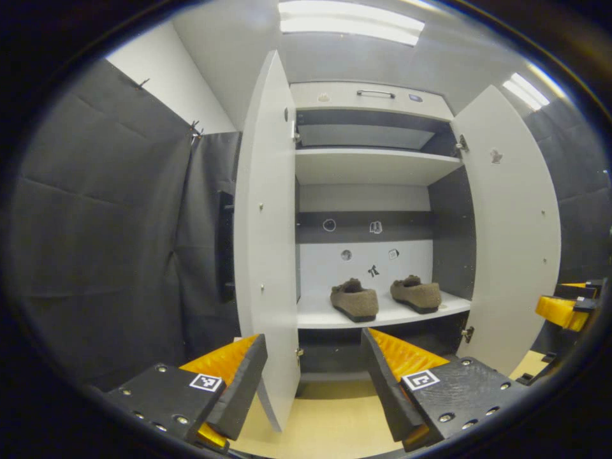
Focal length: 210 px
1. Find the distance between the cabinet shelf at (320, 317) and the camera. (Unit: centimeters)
47.2 centimeters.
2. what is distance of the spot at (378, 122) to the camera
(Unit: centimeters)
56.3 centimeters.
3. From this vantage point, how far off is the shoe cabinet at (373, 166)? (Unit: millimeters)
558 millimeters.
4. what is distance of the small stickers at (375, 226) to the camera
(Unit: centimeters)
68.3 centimeters.
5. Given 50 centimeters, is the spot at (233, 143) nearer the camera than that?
No.
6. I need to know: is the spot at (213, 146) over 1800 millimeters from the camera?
No.
